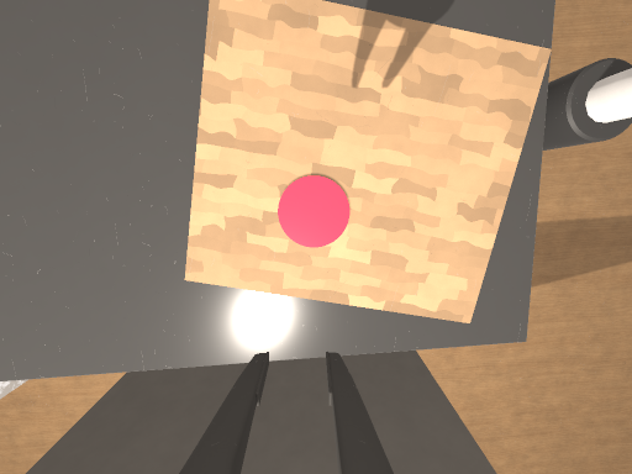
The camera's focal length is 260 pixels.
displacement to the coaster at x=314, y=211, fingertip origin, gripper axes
right 0.9 centimeters, up 3.4 centimeters and forward 23.9 centimeters
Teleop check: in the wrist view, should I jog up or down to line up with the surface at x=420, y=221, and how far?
up 2.0 centimeters
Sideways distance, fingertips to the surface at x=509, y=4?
right 23.3 centimeters
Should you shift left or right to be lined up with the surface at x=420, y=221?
right
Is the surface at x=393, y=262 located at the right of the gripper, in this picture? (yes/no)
yes
